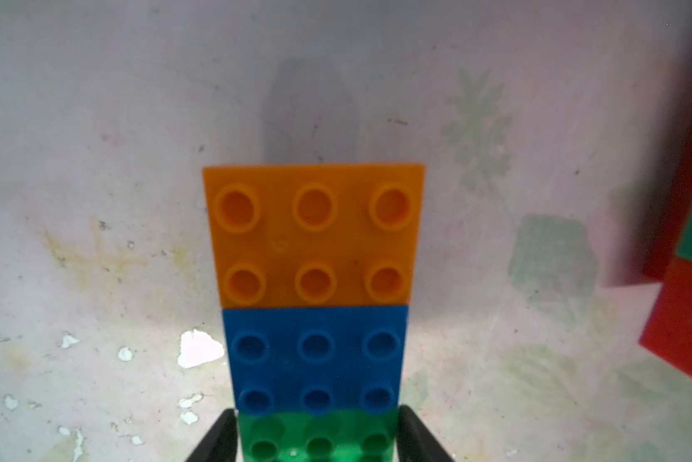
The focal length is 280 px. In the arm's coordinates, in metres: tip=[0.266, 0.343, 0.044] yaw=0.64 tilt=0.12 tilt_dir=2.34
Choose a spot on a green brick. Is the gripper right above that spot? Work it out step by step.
Green brick: at (319, 454)
Spot straight below the gripper: (311, 418)
Error right in the image ≈ 0.003 m
Error up in the image ≈ -0.006 m
Image right, in the arm's axes = (cos(yaw), sin(yaw)) = (cos(0.64), sin(0.64)) = (0.802, 0.597)
Image up, in the arm's axes = (-sin(yaw), cos(yaw)) = (-0.597, 0.802)
Move = error right × image right + error up × image up = 0.003 × (0.802, 0.597) + (-0.006) × (-0.597, 0.802) = (0.006, -0.003) m
Target = tip + move = (0.266, 0.343) + (0.006, -0.003) = (0.272, 0.340) m
Distance to move = √(0.006² + (-0.003)²) = 0.007 m
Lined up (within 0.02 m)? 0.007 < 0.02, so yes
